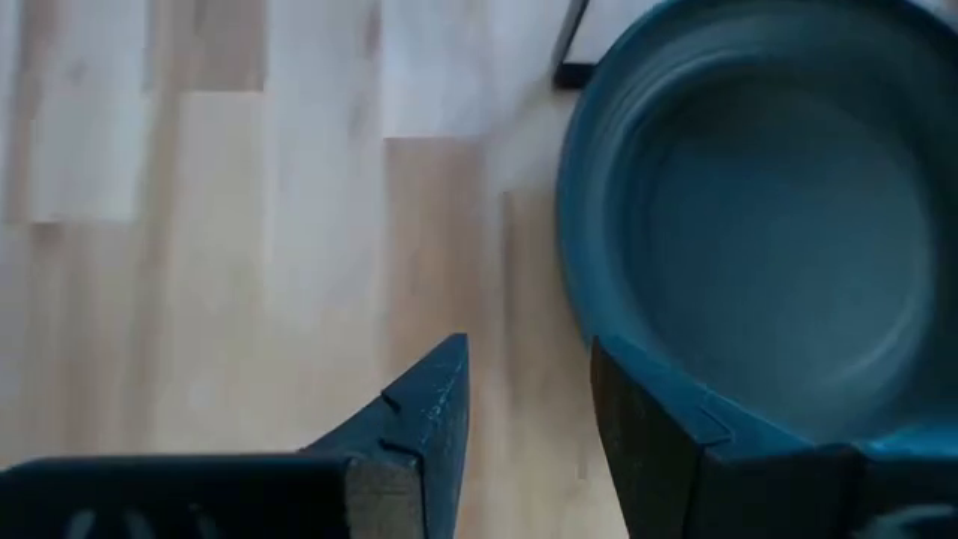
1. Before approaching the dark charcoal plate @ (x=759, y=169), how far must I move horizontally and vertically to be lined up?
Correction is 9.9 centimeters to the right and 2.5 centimeters up.
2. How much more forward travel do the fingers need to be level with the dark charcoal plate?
Approx. 10.2 centimeters.
